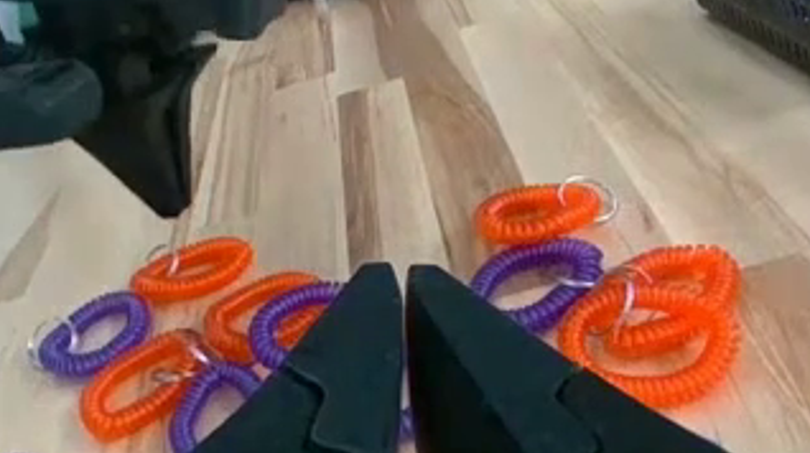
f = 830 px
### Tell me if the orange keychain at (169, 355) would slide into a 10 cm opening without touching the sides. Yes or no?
Yes.

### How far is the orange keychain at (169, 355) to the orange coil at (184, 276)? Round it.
6 cm.

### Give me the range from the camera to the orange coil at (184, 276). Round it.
41 cm.

